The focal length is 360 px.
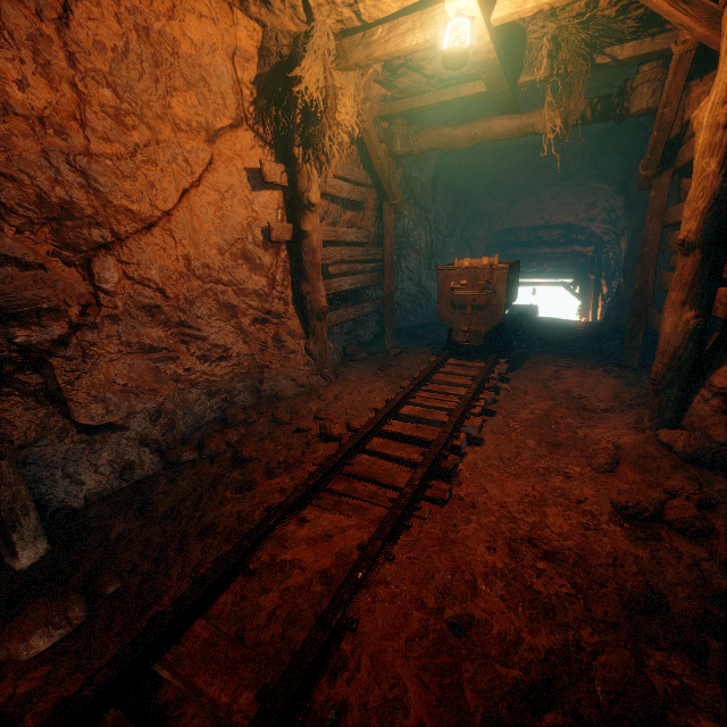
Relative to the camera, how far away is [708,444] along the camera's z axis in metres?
3.12

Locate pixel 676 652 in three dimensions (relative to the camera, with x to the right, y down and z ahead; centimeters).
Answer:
(155, 143, 180)

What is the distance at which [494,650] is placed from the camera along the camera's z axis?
1705 millimetres

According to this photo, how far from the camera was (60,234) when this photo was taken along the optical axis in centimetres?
295

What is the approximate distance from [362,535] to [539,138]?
1004cm

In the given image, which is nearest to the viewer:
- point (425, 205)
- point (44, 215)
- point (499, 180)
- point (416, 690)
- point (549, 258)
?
point (416, 690)

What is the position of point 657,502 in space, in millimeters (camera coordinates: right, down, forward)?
(2048, 970, 2535)

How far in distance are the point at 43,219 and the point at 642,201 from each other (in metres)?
11.6

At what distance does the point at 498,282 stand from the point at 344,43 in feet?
11.4

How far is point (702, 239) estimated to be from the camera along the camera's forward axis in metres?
2.99

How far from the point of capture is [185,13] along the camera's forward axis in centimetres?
354

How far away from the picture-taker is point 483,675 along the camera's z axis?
63.2 inches

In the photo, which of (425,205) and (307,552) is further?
(425,205)

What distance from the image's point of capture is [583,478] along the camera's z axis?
3068 mm

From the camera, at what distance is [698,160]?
2.94 meters

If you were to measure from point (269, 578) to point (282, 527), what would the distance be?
0.39 meters

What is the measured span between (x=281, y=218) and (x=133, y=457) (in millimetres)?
3346

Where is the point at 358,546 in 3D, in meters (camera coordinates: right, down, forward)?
(-0.03, 1.12, 2.21)

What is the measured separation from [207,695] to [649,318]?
636 cm

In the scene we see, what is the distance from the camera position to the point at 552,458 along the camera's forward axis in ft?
11.3

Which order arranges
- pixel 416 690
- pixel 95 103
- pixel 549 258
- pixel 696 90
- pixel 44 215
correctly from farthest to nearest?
pixel 549 258, pixel 696 90, pixel 95 103, pixel 44 215, pixel 416 690

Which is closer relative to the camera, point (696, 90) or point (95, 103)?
point (95, 103)

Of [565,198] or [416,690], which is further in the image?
[565,198]
